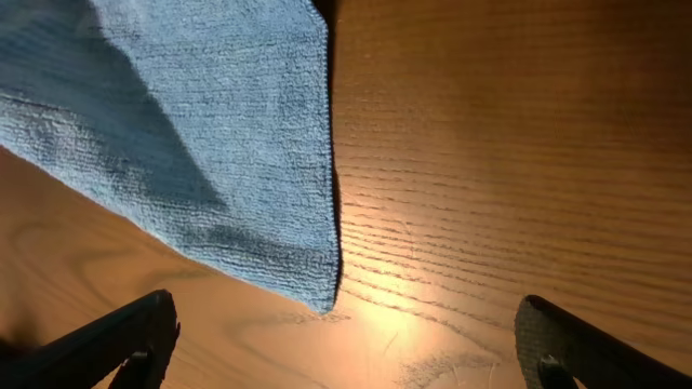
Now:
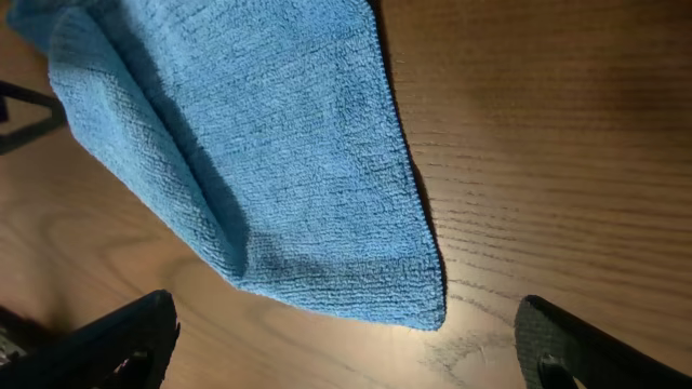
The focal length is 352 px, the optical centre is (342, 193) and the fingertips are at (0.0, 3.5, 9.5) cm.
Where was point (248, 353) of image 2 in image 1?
[223, 371]
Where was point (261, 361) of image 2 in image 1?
[236, 379]
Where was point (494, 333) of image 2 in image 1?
[466, 354]
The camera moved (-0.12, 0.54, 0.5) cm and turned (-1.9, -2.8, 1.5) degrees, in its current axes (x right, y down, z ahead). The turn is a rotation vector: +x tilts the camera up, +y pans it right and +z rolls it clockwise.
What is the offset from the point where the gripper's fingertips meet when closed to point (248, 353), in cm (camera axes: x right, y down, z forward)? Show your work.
In image 1: (223, 371)
Lens distortion: small
Corrected for the turn = (223, 371) rotated by (1.9, 2.8, -1.5) degrees = (248, 357)
Disparity in y = 357 - 353 = 4 px, too small to triangulate
Estimated depth ~ 27.8 cm
Right of the camera ~ -7.5 cm
Down from the camera ~ 12.8 cm
From the fingertips = (right, down, depth) - fingertips = (-7.5, 12.8, 27.8) - (0.0, 3.5, 9.5) = (-7.5, 9.3, 18.3) cm
Would closing now pinch that exact spot? no
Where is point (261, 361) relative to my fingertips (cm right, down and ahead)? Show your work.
In image 1: (236, 379)
Lens distortion: small
Corrected for the turn = (236, 379) rotated by (1.9, 2.8, -1.5) degrees = (261, 364)
Disparity in y = 364 - 361 = 3 px, too small to triangulate
Estimated depth ~ 27.3 cm
Right of the camera ~ -6.4 cm
Down from the camera ~ 13.2 cm
From the fingertips = (right, down, depth) - fingertips = (-6.4, 13.2, 27.3) - (0.0, 3.5, 9.5) = (-6.4, 9.7, 17.8) cm
Would closing now pinch that exact spot? no
